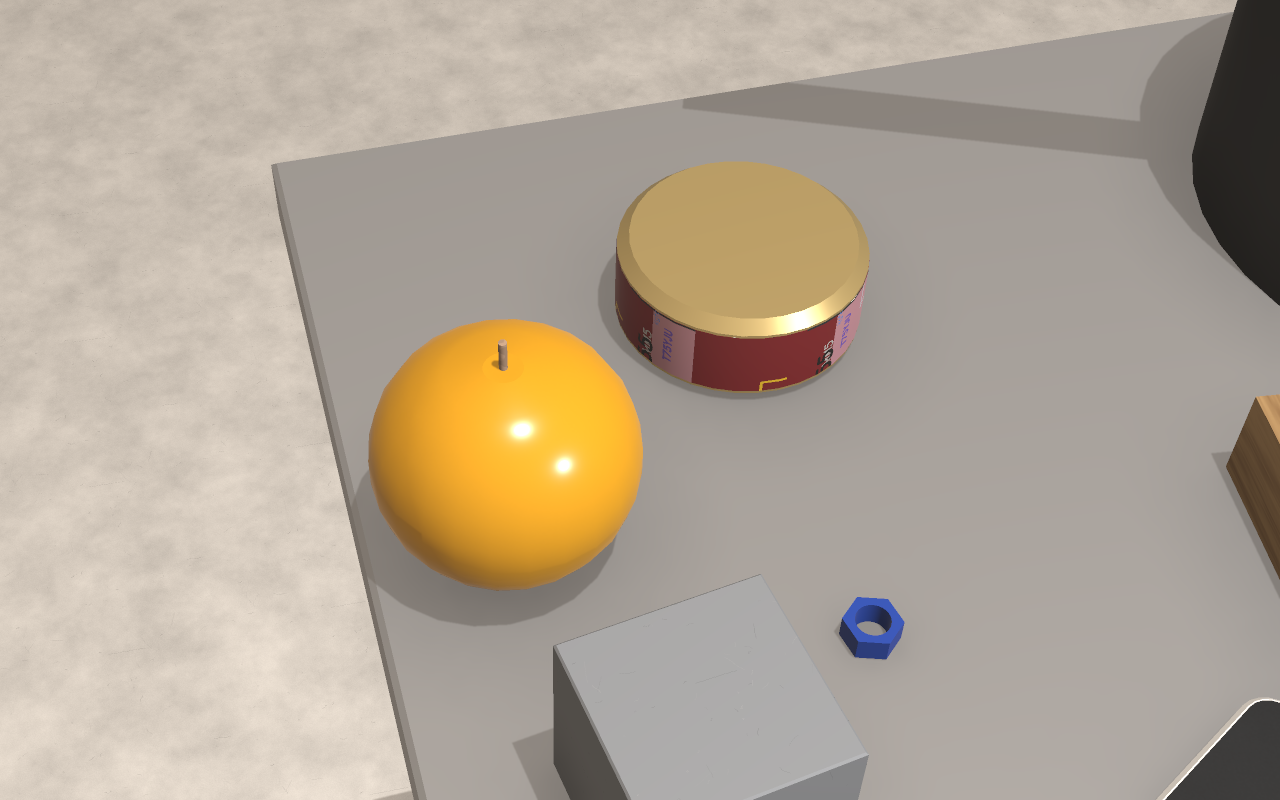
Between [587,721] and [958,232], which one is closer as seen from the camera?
[587,721]

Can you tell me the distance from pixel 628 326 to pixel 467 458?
0.417 ft

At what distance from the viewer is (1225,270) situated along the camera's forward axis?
0.65 m

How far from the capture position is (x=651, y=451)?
1.905ft

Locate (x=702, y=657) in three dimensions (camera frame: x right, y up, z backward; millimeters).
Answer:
(16, -66, -457)

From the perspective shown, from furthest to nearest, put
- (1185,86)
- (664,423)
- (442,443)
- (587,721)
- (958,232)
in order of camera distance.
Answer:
(1185,86) → (958,232) → (664,423) → (442,443) → (587,721)

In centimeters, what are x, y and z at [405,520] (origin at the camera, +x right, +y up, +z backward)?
(-6.6, -3.4, -50.5)

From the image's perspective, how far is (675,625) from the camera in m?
0.46

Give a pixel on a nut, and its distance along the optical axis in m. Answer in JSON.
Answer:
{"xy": [874, 614], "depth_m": 0.536}

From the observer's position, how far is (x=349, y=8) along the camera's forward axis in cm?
228.1

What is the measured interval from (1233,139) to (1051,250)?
0.07 m

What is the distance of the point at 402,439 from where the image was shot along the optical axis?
50.0cm

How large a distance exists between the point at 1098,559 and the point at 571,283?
0.20 meters

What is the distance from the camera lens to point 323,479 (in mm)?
1765

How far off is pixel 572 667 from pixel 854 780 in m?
0.08

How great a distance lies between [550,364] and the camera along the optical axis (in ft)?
1.66

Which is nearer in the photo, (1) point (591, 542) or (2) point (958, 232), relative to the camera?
(1) point (591, 542)

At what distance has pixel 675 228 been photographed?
1.970 feet
